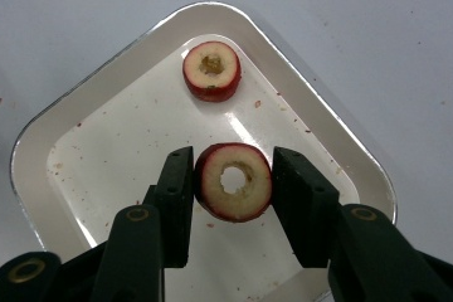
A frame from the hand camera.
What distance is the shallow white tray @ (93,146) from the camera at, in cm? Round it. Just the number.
16
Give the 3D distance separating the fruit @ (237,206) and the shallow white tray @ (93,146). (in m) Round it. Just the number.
0.11
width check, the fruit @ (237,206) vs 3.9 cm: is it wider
no
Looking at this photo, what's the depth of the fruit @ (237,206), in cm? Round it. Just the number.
8
